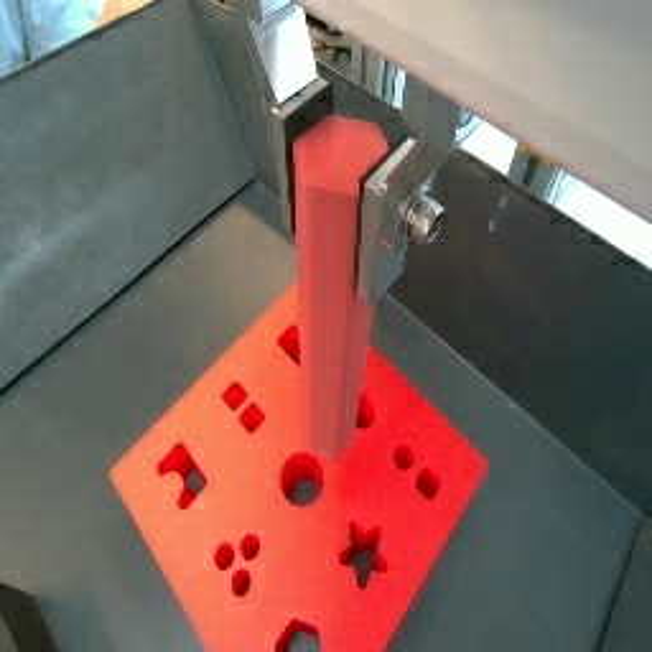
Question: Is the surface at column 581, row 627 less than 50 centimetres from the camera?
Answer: Yep.

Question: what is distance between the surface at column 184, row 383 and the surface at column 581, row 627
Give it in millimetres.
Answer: I'd say 399 millimetres.

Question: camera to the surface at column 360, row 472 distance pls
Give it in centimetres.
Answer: Somewhere near 33.1 centimetres.

